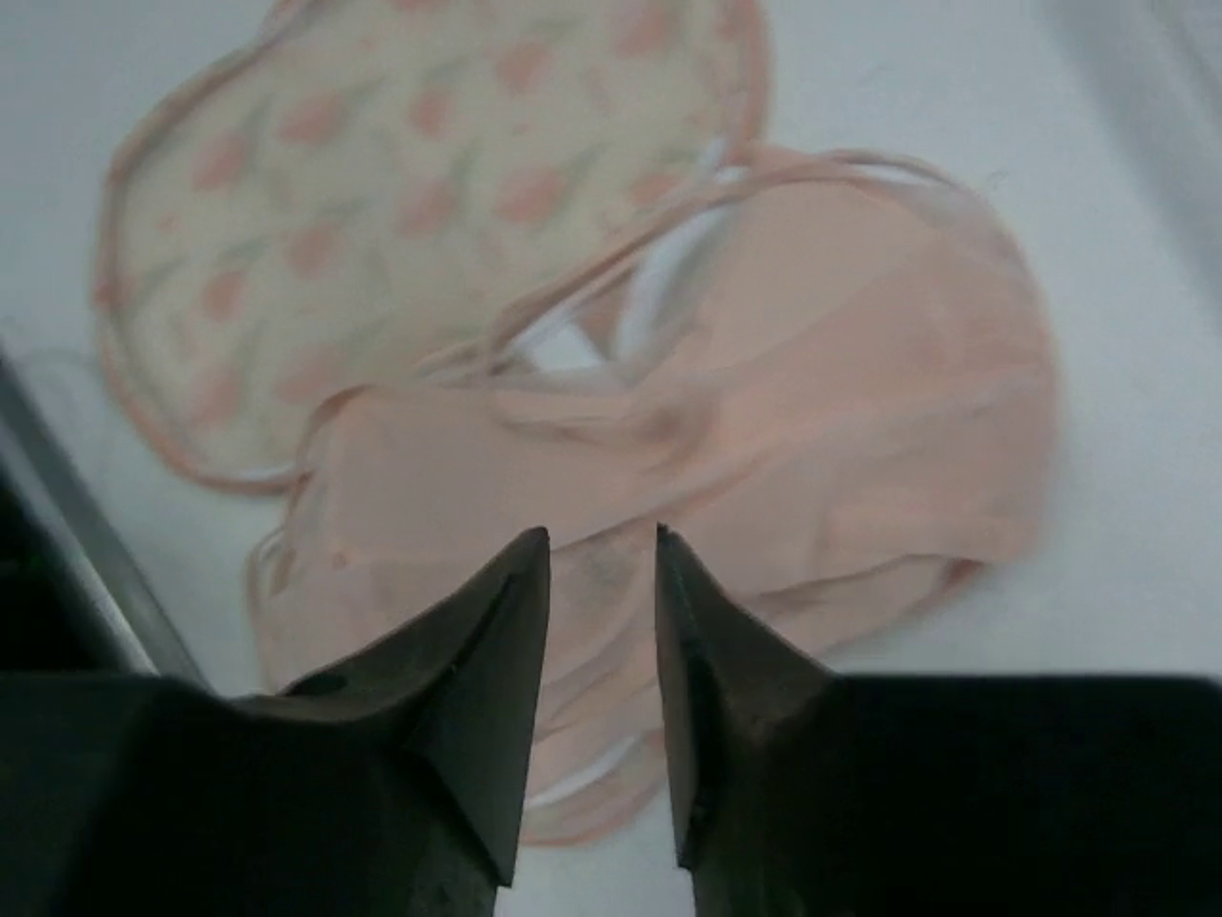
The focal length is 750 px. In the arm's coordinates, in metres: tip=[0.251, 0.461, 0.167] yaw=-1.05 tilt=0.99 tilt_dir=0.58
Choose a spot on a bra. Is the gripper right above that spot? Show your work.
Bra: pixel (764, 421)
Going straight down, the gripper lands at: (652, 542)
Offset right in the picture ~ 0.044 m
Offset up in the picture ~ 0.046 m
Picture right, in the arm's axes = (cos(yaw), sin(yaw)) = (cos(-1.05), sin(-1.05)) = (0.498, -0.867)
Picture up, in the arm's axes = (-sin(yaw), cos(yaw)) = (0.867, 0.498)
Move = offset right * picture right + offset up * picture up = 0.044 * (0.498, -0.867) + 0.046 * (0.867, 0.498) = (0.062, -0.015) m
Goal = tip + move = (0.251, 0.461) + (0.062, -0.015) = (0.313, 0.446) m
Distance to move = sqrt(0.062**2 + (-0.015)**2) = 0.064 m
Lined up (within 0.02 m)? 0.064 >= 0.02, so no
